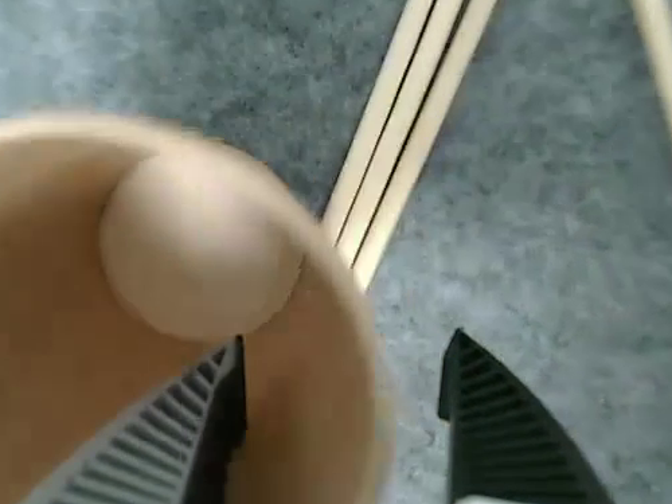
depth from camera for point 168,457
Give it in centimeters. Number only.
9.1

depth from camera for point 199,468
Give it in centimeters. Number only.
9.2

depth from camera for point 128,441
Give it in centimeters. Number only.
9.4

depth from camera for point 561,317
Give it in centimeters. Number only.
18.1

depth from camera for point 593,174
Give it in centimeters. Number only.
16.9

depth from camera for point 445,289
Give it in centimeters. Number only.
17.8

